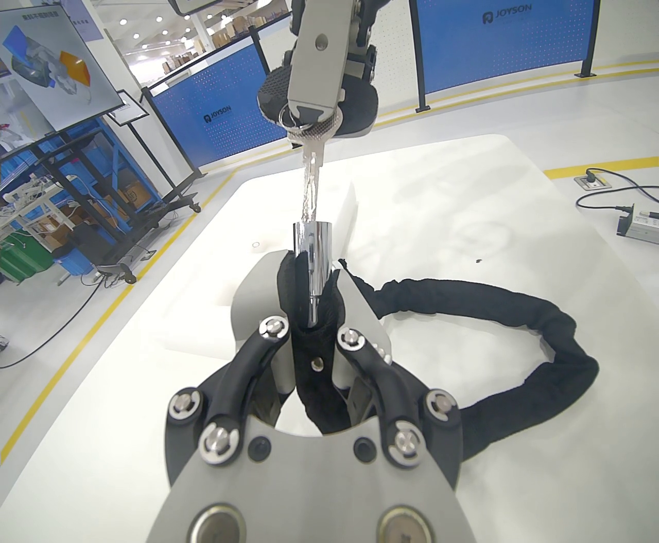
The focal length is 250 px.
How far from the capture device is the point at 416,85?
7.718 feet

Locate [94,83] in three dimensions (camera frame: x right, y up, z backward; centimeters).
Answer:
(-168.0, 147.4, -170.0)

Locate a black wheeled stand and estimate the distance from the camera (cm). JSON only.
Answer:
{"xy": [84, 193], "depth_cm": 197.0}

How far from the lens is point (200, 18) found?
313.8 cm

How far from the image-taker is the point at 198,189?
10.158 ft

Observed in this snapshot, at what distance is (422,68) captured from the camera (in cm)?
221.5

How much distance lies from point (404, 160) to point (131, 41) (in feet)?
14.26

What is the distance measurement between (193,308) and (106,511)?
0.635 feet

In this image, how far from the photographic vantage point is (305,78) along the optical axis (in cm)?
9.8

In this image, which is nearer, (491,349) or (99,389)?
(491,349)

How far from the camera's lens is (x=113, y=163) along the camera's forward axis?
2352mm

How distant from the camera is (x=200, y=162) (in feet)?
11.22

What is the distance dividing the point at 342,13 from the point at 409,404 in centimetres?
14.3

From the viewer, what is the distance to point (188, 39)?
3267 millimetres

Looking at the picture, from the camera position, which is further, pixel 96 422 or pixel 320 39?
pixel 96 422

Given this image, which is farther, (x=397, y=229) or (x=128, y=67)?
(x=128, y=67)

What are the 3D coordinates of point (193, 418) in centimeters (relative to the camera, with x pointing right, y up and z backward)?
(-3.3, -3.9, -6.5)

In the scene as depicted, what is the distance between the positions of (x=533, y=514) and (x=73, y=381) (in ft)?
6.16
